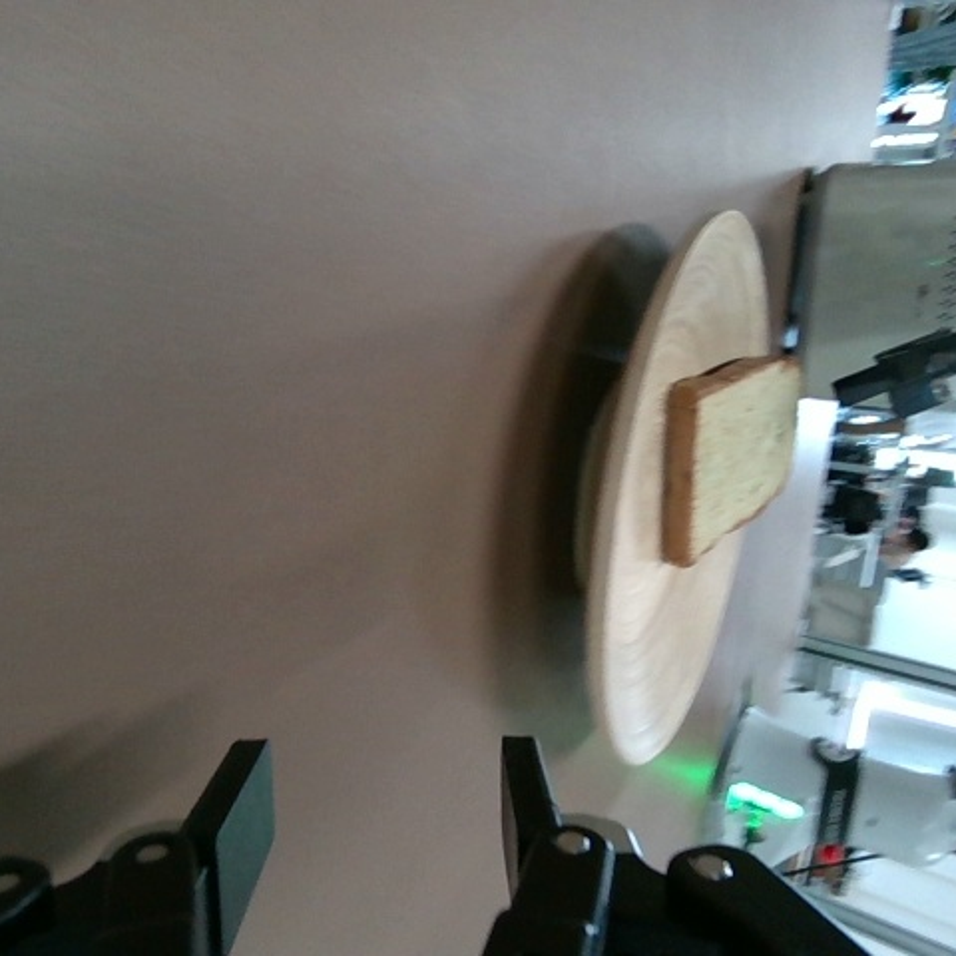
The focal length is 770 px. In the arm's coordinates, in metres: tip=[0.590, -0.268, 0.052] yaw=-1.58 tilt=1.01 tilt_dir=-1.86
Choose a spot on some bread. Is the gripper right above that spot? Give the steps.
Bread: pixel (729, 417)
Going straight down, the gripper lands at: (215, 701)
Offset right in the image ≈ 0.315 m
Offset up in the image ≈ 0.011 m
Image right, in the arm's axes = (cos(yaw), sin(yaw)) = (cos(-1.58), sin(-1.58)) = (-0.009, -1.000)
Image up, in the arm's axes = (-sin(yaw), cos(yaw)) = (1.000, -0.009)
Move = offset right × image right + offset up × image up = 0.315 × (-0.009, -1.000) + 0.011 × (1.000, -0.009) = (0.008, -0.315) m
New position = tip + move = (0.590, -0.268) + (0.008, -0.315) = (0.598, -0.583) m
Length of the move = √(0.008² + (-0.315)²) = 0.315 m
Lined up (within 0.02 m)? 0.315 ≥ 0.02, so no
